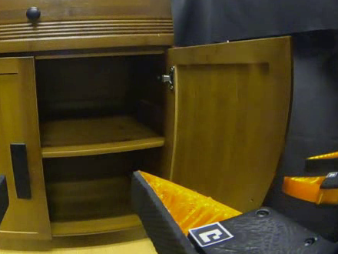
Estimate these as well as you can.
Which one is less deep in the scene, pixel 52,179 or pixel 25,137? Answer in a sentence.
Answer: Between pixel 52,179 and pixel 25,137, the one that comes first in depth is pixel 25,137.
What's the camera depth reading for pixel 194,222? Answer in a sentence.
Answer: Seen from the camera, pixel 194,222 lies at a depth of 4 inches.
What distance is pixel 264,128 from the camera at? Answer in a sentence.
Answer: From where the picture was taken, pixel 264,128 is about 13 inches away.
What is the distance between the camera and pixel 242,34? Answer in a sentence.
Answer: The camera is separated from pixel 242,34 by 43 inches.
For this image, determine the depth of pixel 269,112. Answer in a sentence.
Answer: From the lens, pixel 269,112 is about 13 inches away.
